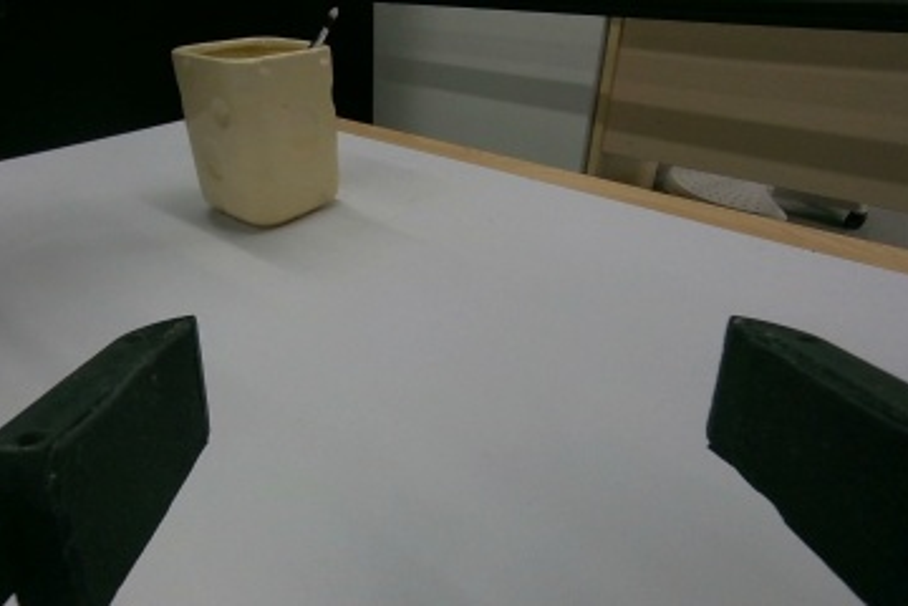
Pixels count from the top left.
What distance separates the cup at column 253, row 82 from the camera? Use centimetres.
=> 32.3cm
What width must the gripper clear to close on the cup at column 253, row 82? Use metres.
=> 0.097m
